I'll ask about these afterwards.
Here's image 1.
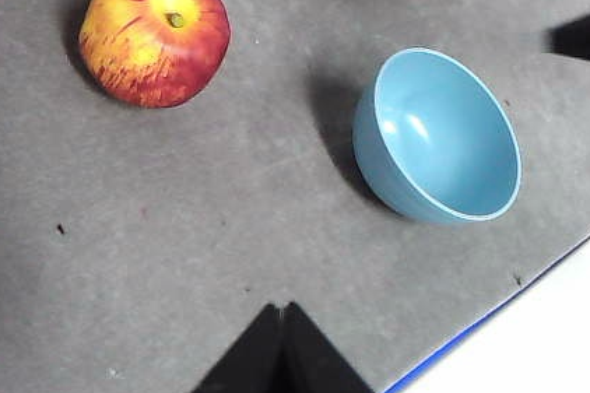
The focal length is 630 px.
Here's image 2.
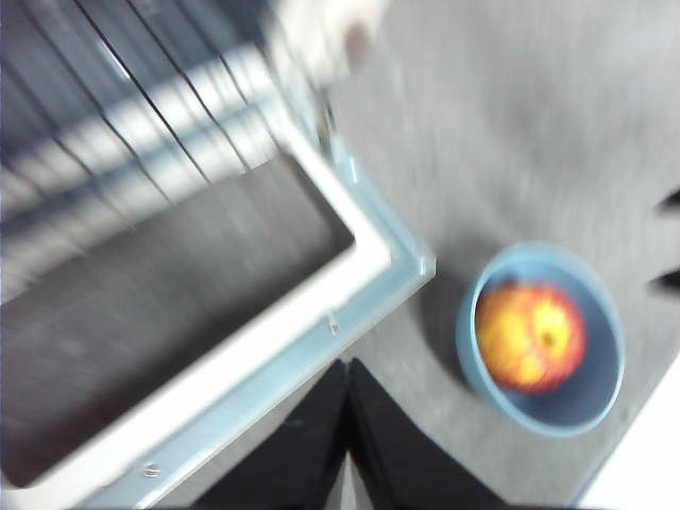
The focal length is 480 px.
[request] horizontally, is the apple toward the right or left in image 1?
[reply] Left.
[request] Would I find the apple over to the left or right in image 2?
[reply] Right.
